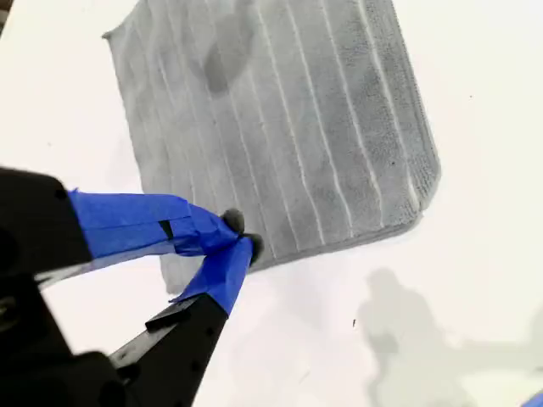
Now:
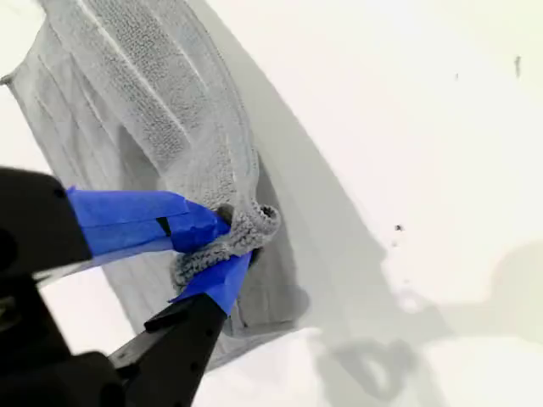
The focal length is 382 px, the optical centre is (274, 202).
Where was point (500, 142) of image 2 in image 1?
out of view
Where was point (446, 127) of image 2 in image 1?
out of view
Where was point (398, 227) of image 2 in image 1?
out of view
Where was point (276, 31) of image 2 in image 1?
out of view
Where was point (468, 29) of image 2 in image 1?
out of view
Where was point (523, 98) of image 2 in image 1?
out of view
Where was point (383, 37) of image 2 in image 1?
out of view
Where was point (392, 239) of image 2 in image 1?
out of view
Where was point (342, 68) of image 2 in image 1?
out of view
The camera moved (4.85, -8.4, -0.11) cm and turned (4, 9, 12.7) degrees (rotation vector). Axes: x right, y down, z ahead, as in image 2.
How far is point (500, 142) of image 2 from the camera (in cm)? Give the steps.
In image 1: out of view, so can't triangulate
Estimated depth ≈ 17.1 cm
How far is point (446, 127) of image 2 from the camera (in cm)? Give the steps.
In image 1: out of view, so can't triangulate
Estimated depth ≈ 18.1 cm
